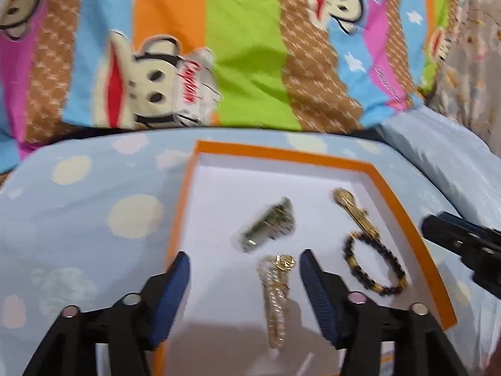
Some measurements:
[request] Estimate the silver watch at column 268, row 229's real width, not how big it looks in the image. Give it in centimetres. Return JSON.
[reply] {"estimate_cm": 2.2}
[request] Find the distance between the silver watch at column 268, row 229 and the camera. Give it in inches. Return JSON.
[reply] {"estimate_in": 6.9}
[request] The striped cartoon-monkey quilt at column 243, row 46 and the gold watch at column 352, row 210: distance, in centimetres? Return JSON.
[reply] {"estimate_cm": 32.1}
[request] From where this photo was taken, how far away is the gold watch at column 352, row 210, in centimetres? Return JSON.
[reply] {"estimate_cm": 21.2}
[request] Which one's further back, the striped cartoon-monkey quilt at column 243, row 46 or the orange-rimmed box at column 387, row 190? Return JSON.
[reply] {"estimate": "striped cartoon-monkey quilt"}
